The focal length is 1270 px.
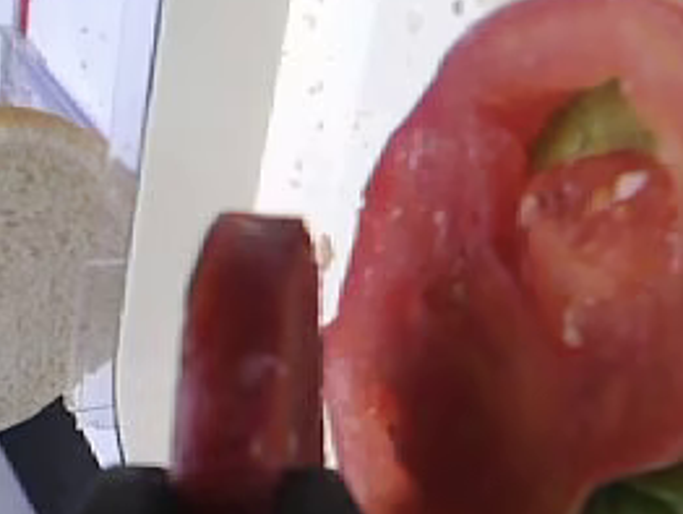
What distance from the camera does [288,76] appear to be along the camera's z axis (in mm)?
256

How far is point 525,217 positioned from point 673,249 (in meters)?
0.025

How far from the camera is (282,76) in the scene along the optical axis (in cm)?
25.8

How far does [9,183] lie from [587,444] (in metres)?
0.183

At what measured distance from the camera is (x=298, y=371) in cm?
11.5

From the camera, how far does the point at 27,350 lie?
31.2cm

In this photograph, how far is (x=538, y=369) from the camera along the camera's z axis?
14.5 cm

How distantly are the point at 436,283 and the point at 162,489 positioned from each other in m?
0.062

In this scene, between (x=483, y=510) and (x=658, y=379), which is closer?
(x=658, y=379)

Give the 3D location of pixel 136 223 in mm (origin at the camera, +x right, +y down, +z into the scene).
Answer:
(-44, -7, 268)

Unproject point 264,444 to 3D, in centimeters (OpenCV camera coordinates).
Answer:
(-0.7, 1.6, 11.0)

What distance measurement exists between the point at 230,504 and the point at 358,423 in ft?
0.244

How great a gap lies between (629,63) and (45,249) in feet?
0.641

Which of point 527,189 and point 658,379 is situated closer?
point 658,379

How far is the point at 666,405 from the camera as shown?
0.128 meters

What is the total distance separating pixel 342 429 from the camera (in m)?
0.185

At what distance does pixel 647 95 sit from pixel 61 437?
348mm

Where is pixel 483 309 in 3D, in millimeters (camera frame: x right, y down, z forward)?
(17, 6, 154)

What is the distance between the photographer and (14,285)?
0.300 meters

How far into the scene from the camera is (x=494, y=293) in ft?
0.500
